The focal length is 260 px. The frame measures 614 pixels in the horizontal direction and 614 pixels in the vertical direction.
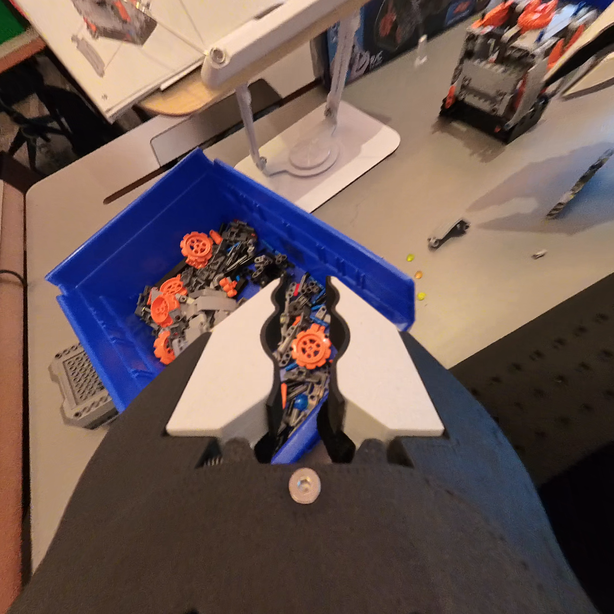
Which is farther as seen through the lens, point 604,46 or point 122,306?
point 122,306

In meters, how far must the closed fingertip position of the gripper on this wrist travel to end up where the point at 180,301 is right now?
0.218

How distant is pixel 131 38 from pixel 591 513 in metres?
0.495

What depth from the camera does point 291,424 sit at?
9.75 inches

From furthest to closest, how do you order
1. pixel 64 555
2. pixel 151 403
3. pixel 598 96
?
1. pixel 598 96
2. pixel 151 403
3. pixel 64 555

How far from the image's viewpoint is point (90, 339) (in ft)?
0.738

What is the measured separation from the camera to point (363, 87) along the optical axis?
17.06 inches

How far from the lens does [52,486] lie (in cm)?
28.4

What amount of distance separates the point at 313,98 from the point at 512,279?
0.431 metres

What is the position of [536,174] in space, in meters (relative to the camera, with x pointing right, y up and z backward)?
(0.274, 0.159, -0.309)

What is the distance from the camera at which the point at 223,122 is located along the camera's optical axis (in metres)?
0.475

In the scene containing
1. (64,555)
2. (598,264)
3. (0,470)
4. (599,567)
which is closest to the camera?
(64,555)

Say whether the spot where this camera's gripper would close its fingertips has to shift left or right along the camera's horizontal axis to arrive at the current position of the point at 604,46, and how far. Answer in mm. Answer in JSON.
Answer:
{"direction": "right", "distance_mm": 225}

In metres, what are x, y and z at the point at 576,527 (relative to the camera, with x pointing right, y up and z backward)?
(0.198, -0.162, -0.189)

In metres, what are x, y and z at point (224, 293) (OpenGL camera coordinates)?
(-0.100, 0.017, -0.312)

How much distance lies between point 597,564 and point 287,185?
0.467m

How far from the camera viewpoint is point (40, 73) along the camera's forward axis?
1.251 meters

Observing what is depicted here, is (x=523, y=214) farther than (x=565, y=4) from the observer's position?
No

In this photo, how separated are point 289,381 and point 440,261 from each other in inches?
8.43

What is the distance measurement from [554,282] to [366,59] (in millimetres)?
445

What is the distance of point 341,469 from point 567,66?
0.329 meters

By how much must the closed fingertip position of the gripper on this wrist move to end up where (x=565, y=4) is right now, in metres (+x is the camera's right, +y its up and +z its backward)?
(0.410, 0.465, -0.257)

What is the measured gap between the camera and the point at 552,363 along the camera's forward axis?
216 millimetres

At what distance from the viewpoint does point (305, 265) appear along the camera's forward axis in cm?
30.2

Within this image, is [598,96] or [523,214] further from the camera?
[598,96]

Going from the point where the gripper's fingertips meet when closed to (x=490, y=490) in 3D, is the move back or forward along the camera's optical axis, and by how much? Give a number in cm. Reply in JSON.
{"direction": "back", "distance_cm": 10.0}

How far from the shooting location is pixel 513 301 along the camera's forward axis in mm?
260
